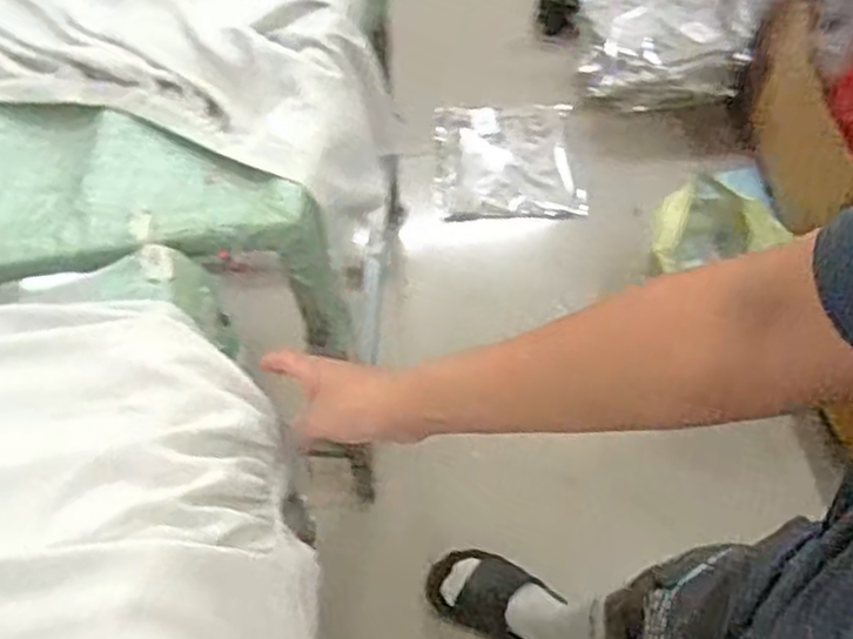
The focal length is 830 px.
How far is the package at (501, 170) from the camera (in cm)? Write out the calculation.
Edges: (433, 190), (586, 190)
Actual span ≈ 31.0 cm
Span in the image = 586 - 433 = 153 px
Distance = focal length * actual span / span in the image = 830 * 31.0 / 153 = 168.2 cm
